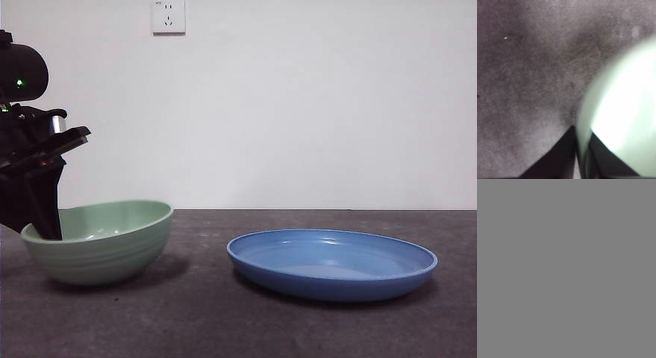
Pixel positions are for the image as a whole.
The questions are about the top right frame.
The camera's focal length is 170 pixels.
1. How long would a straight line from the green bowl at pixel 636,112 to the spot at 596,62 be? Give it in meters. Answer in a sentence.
The vector from the green bowl at pixel 636,112 to the spot at 596,62 has a length of 0.058 meters.
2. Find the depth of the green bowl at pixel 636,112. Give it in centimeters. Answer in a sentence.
Seen from the camera, the green bowl at pixel 636,112 lies at a depth of 14.5 centimeters.
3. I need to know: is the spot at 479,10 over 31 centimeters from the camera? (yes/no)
No.
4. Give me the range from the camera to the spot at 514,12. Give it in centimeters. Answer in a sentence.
The spot at 514,12 is at a depth of 13.3 centimeters.
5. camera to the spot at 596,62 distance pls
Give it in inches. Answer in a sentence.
Seen from the camera, the spot at 596,62 lies at a depth of 6.2 inches.
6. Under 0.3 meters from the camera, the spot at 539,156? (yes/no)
Yes.
